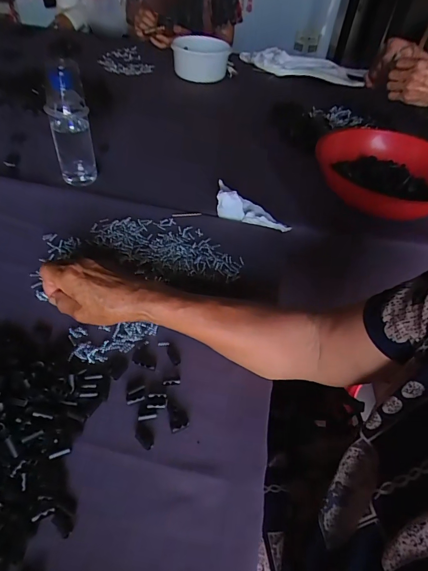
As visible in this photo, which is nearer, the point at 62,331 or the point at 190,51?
the point at 62,331

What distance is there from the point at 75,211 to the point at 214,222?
0.22 m

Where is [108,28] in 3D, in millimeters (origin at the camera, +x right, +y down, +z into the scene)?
(-415, -1008, 1439)

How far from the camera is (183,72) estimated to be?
1016 mm

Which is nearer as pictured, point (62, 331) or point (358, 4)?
point (62, 331)

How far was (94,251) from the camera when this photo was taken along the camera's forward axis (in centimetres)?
50.5

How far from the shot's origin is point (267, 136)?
32.16 inches

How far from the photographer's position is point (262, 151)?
2.634ft

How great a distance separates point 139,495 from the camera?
1.027ft

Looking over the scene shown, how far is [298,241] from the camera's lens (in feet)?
2.03

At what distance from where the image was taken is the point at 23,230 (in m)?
0.52

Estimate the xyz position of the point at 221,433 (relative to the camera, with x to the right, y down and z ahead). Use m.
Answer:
(0.007, 0.144, 0.356)

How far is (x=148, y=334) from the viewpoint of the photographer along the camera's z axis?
423 mm

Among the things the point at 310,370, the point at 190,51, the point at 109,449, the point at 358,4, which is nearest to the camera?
the point at 109,449

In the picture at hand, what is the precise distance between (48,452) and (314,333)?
27.3 centimetres

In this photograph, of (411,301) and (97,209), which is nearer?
(411,301)

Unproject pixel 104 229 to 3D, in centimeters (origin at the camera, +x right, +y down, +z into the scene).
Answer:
(-16.1, -8.3, 53.9)

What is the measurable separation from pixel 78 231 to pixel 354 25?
2042mm

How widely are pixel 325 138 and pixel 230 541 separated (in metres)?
0.61

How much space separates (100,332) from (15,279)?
0.14 metres

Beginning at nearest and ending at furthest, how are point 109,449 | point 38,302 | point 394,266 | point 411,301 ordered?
point 411,301 < point 109,449 < point 38,302 < point 394,266

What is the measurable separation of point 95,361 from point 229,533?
0.21 m

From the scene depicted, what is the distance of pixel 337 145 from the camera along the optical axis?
65.4cm
